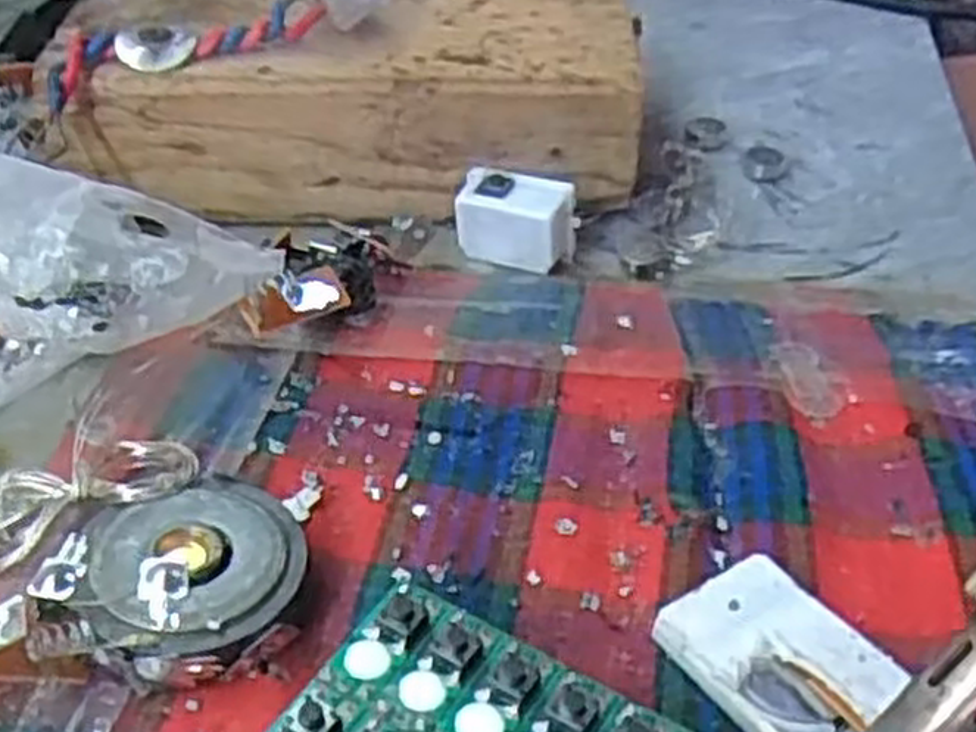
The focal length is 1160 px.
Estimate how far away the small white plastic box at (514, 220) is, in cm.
27.2
